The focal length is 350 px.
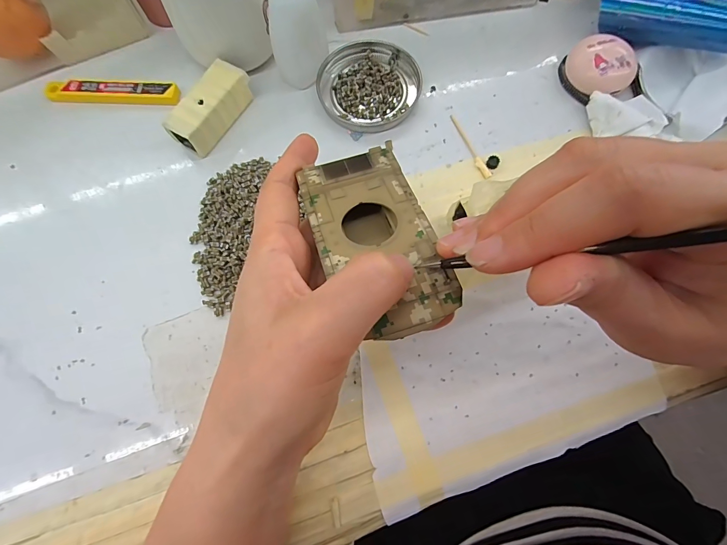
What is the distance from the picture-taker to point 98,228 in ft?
0.840

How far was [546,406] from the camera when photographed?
0.214m

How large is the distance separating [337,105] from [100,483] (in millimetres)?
294

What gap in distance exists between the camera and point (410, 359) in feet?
0.729

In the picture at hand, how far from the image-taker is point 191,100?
0.819 ft

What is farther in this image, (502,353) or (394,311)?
(502,353)

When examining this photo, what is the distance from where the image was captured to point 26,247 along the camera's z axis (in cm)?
24.9

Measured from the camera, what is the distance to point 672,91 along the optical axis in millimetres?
272

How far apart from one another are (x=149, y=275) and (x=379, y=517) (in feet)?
0.700

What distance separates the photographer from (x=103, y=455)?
211 millimetres

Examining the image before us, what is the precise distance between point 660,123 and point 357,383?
273mm

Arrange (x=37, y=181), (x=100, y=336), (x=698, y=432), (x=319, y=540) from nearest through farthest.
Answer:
(x=319, y=540) < (x=100, y=336) < (x=37, y=181) < (x=698, y=432)

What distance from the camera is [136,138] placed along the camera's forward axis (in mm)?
269

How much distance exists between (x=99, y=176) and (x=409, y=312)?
0.267 metres

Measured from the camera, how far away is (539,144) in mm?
265

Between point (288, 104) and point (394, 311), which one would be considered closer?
point (394, 311)

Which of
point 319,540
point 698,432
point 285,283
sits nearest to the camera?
point 285,283

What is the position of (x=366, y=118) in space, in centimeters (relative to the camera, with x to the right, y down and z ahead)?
(0.2, -11.9, 27.0)

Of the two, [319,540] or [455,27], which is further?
[455,27]

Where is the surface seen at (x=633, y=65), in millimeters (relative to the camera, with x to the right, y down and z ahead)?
(198, -151, 257)

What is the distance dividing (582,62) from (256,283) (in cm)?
29.0

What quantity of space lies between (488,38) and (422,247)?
0.249 m

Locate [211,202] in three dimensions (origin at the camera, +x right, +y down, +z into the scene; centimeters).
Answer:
(-10.7, -4.9, 24.8)
